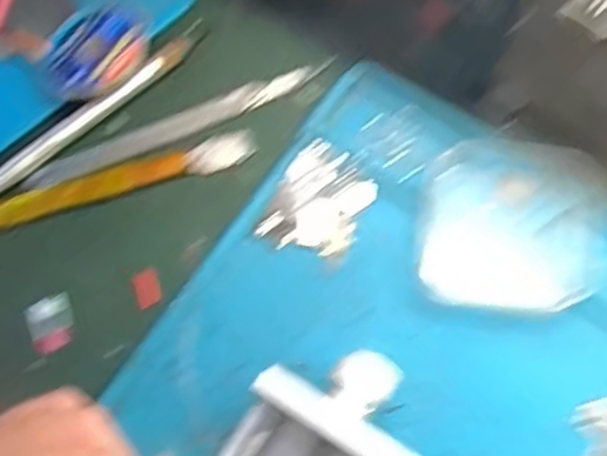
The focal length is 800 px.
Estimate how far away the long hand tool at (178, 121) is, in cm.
33.2
